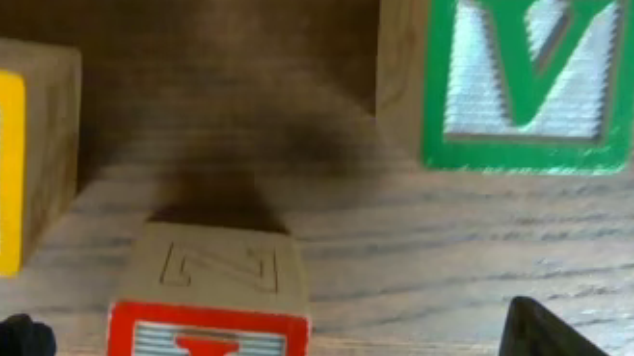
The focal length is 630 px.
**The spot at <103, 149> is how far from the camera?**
About 11.3 cm.

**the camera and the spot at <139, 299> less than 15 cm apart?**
Yep.

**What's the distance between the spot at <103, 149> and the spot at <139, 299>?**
About 3.5 cm.

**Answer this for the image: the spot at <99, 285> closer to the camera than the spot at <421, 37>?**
Nope.

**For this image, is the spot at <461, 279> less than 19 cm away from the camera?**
Yep.

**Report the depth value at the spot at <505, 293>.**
About 13.0 cm.

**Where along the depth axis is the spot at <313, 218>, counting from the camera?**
About 12.1 cm.

